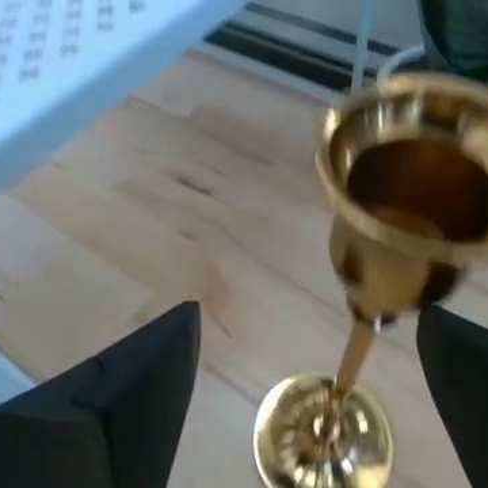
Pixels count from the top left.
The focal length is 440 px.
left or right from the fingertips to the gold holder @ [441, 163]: Right
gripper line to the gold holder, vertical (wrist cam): Up 1.7 inches
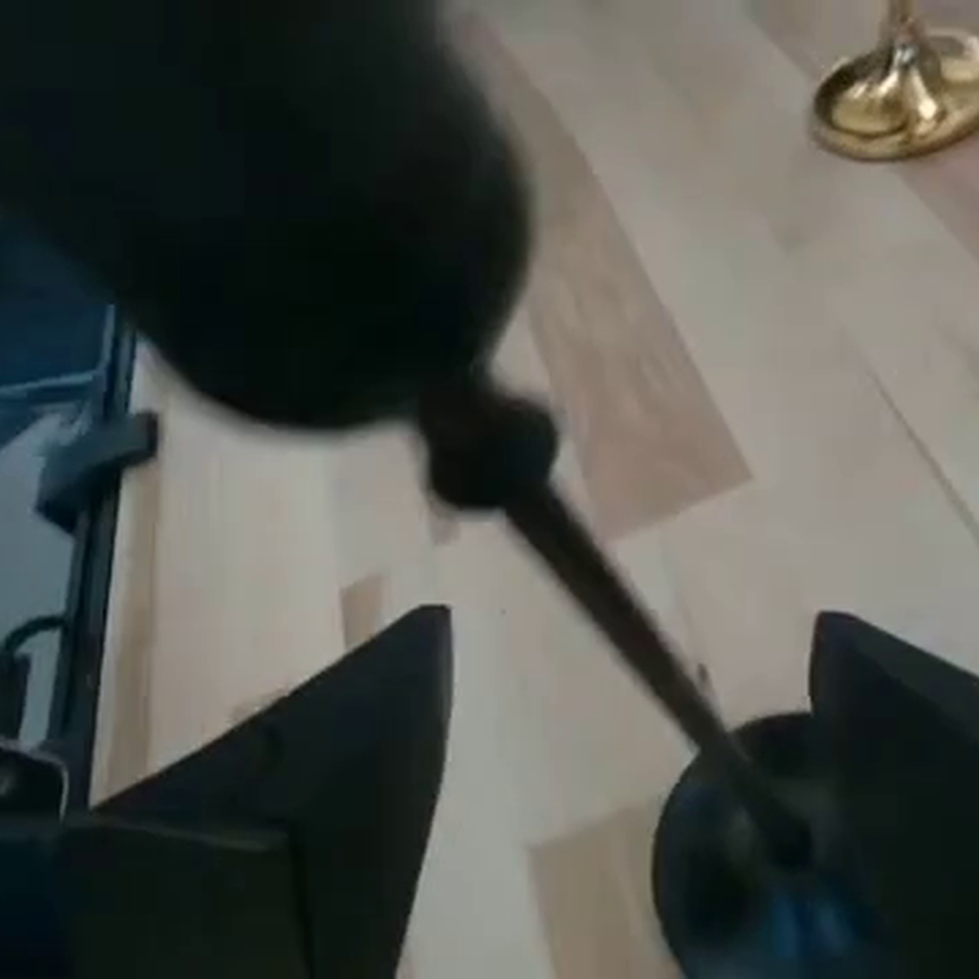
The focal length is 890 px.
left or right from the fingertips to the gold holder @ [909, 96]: Right
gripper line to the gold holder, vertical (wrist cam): Up 3.0 inches
